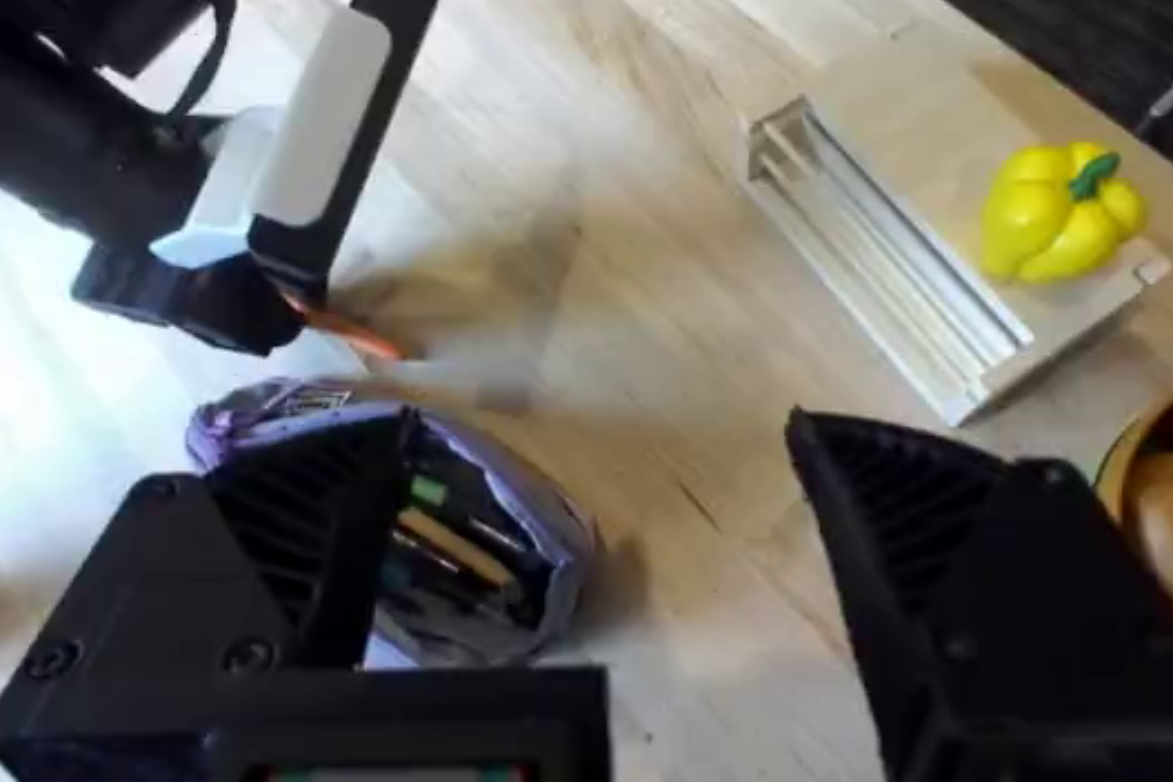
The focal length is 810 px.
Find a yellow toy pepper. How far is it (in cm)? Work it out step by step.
Pixel: (1065, 212)
Edges: (1054, 147), (1068, 275)
Span in pixels = √((1068 − 1054)² + (275 − 147)²) = 129 px
Actual span ≈ 5.3 cm
Depth = focal length × actual span / span in pixels = 810 × 5.3 / 129 = 33.3 cm
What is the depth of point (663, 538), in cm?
41.9
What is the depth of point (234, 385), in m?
0.485
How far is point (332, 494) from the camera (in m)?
0.148
